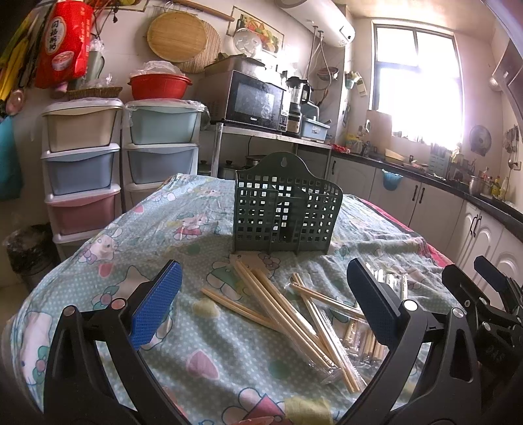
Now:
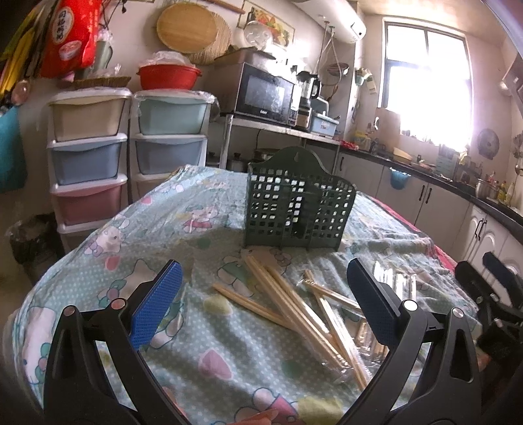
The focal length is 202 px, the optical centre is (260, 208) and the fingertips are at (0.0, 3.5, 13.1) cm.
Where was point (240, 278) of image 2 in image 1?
[228, 283]
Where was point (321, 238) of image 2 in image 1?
[309, 241]
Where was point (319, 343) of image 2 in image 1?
[306, 344]
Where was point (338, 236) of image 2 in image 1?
[326, 239]
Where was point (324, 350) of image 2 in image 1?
[310, 351]
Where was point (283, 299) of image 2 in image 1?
[270, 302]
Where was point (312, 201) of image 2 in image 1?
[300, 205]
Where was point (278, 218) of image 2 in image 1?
[266, 223]
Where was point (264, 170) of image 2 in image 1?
[251, 177]
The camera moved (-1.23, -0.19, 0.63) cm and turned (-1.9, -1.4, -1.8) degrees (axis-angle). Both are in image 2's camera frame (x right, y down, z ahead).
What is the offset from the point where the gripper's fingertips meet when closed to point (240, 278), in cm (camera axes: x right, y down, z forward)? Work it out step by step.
Same point in image 1: (228, 283)
Lens distortion: small
Corrected for the turn = (228, 283) rotated by (1.9, 1.4, 1.8) degrees = (231, 274)
Shift in x = 231 - 240 = -9 px, too small to triangulate
Estimated depth: about 24.1 cm
Right of the camera: about -2.5 cm
Down from the camera: about 8.7 cm
From the fingertips = (right, down, depth) - fingertips = (-2.5, 8.7, 24.1) - (0.0, 3.5, 13.1) = (-2.5, 5.2, 11.0) cm
Between the fingers? no
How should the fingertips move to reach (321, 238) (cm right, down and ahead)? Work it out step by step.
Same point in image 1: (309, 241)
Lens distortion: small
Corrected for the turn = (309, 241) rotated by (1.9, 1.4, 1.8) degrees = (313, 236)
Shift in x = 313 - 321 = -8 px, too small to triangulate
Estimated depth: about 33.1 cm
Right of the camera: about 10.3 cm
Down from the camera: about 5.1 cm
From the fingertips = (right, down, depth) - fingertips = (10.3, 5.1, 33.1) - (0.0, 3.5, 13.1) = (10.3, 1.6, 20.0) cm
Between the fingers? no
